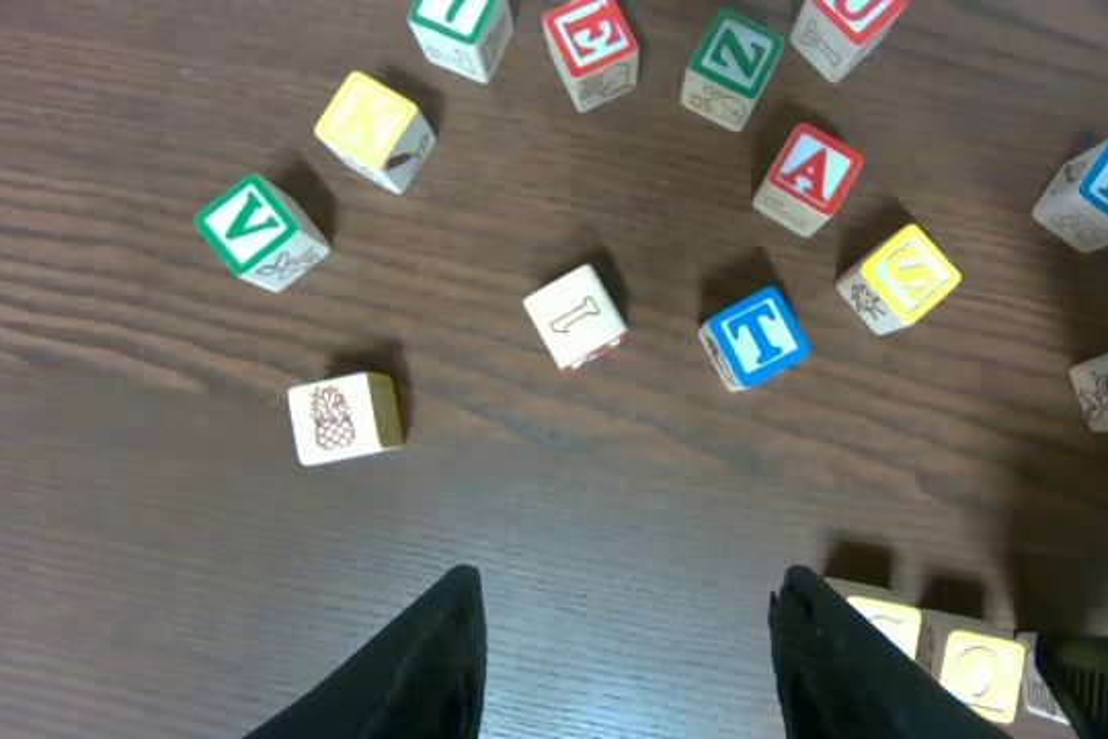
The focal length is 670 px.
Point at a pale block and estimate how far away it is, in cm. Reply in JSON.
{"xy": [343, 407], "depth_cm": 24.7}
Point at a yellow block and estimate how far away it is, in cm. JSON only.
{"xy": [366, 120], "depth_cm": 25.6}
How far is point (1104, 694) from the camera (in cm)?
21.4
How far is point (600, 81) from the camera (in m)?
0.271
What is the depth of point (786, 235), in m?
0.288
